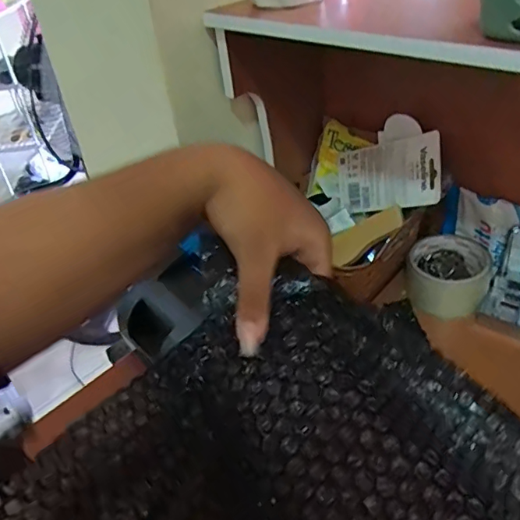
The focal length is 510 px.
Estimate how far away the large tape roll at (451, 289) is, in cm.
55.9
